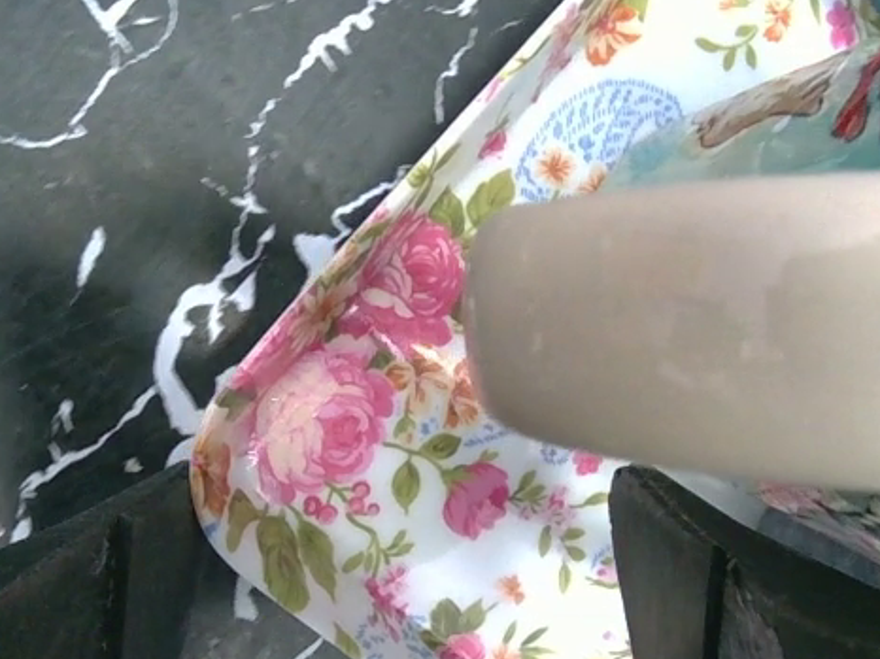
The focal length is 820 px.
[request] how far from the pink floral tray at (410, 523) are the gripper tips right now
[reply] about 14 mm
